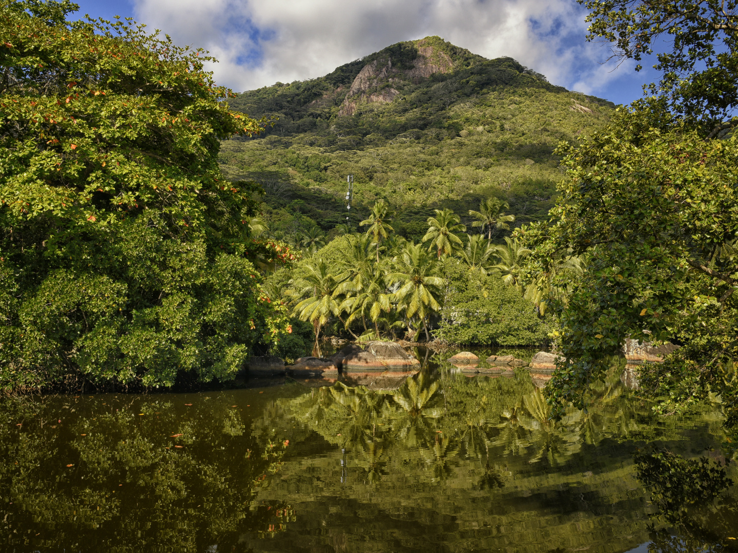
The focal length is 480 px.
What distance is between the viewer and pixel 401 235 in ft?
208

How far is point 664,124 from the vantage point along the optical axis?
349 inches

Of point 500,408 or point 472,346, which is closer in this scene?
point 500,408

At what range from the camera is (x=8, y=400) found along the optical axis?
44.2ft

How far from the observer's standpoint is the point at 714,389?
638 cm

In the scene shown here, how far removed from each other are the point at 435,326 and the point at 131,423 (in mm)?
35302

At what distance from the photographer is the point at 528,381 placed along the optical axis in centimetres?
2261

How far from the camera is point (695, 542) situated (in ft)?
19.6

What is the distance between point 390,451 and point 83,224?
10.3 m

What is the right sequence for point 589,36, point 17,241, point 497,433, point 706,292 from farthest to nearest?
point 17,241 > point 497,433 > point 589,36 > point 706,292

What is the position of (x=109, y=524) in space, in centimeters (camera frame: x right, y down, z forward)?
(-342, 327, 643)

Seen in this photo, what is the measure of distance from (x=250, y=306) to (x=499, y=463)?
415 inches

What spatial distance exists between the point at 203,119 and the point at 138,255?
5.60 meters

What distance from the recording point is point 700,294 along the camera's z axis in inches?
201

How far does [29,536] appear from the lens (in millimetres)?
5977

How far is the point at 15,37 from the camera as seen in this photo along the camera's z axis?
12.9 metres

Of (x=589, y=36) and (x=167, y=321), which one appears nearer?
(x=589, y=36)

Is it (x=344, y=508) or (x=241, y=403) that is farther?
(x=241, y=403)

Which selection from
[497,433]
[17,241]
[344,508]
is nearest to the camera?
[344,508]

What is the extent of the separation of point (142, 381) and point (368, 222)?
121ft

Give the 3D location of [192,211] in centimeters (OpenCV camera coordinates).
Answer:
(-542, -200, 1497)

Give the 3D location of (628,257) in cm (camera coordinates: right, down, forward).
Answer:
(293, -22, 540)

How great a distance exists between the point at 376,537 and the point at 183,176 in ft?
40.1
